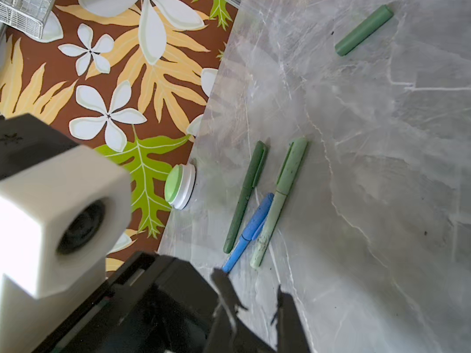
- Would the hand remain short of the blue pen at (250, 232) following a 0.5 m forward move along its axis? (Y/N)
- N
- From fingertips to the pale green pen at (280, 202), what's the distance? Use metres. Roughly is fine.
- 0.22 m
- The green cap at (365, 30): still ahead of the fingertips after they advance 0.4 m in the direction they face? (Y/N)
- N
- Relative to the hand, does the green cap at (365, 30) fall on the left or right?
- Right
